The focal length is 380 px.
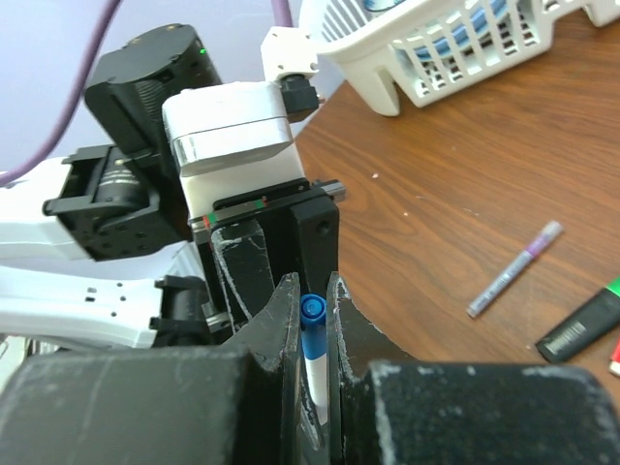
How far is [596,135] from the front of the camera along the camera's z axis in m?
0.381

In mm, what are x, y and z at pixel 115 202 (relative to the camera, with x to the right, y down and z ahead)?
(-129, -23, 242)

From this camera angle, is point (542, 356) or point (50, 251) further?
point (542, 356)

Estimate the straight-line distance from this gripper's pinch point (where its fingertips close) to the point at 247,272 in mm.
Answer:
41

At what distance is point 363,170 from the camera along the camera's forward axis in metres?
0.549

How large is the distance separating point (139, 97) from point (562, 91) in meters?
0.445

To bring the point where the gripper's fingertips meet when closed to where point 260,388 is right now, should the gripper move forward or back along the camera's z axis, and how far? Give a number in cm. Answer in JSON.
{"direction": "back", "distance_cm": 10.7}

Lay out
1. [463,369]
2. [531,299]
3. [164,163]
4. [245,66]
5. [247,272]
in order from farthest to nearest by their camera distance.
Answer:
1. [245,66]
2. [531,299]
3. [164,163]
4. [247,272]
5. [463,369]

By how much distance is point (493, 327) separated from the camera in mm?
356

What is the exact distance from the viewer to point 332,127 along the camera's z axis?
63.8 cm

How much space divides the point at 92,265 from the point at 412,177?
21.83 inches

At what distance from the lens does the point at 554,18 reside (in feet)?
1.354

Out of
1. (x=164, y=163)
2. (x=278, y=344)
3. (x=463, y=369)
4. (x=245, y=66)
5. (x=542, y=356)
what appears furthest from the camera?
(x=245, y=66)

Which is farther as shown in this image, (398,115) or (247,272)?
(398,115)

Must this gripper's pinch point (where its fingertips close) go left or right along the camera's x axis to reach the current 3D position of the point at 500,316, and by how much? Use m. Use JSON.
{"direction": "right", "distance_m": 0.173}

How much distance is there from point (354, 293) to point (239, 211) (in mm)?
307

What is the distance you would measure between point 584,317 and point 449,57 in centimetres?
33.1

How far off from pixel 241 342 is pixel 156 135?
161mm

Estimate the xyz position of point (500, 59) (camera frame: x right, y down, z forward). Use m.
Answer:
(0.220, -0.216, 0.454)

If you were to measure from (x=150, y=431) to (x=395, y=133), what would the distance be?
0.556 meters

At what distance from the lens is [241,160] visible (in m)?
0.154

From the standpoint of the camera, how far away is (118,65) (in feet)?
0.640

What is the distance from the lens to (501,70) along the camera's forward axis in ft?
1.544

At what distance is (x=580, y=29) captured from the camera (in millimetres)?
447

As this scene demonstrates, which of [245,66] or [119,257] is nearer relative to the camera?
[119,257]

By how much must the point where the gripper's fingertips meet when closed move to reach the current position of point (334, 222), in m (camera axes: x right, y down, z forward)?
(0.010, -0.026, 0.036)

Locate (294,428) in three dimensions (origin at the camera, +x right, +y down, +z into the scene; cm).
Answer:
(-0.4, 3.1, 6.2)
